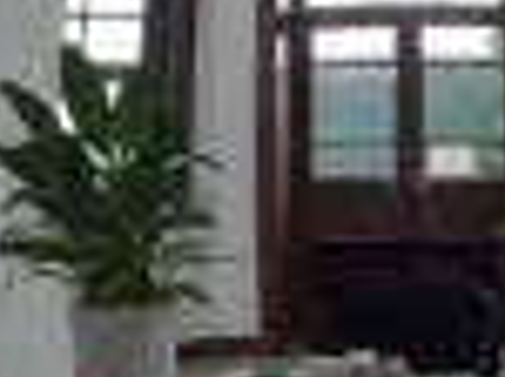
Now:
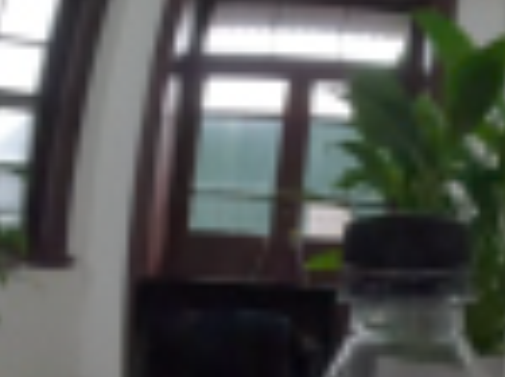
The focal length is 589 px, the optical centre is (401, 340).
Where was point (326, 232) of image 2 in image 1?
[449, 171]
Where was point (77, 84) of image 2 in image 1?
[182, 52]
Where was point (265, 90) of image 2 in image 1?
[373, 38]
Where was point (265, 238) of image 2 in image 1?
[392, 182]
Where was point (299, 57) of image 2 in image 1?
[401, 3]
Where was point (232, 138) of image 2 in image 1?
[345, 87]
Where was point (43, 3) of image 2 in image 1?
out of view
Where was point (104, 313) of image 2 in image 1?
[237, 267]
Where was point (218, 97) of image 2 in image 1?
[327, 49]
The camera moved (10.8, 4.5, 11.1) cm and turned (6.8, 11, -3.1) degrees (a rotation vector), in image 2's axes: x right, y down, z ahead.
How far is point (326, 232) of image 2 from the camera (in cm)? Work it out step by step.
Match in image 1: (449, 171)
Lens distortion: too large to triangulate
Estimated depth ≈ 363.5 cm
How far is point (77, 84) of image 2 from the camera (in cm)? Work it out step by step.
Match in image 1: (182, 52)
Lens distortion: too large to triangulate
Estimated depth ≈ 287.3 cm
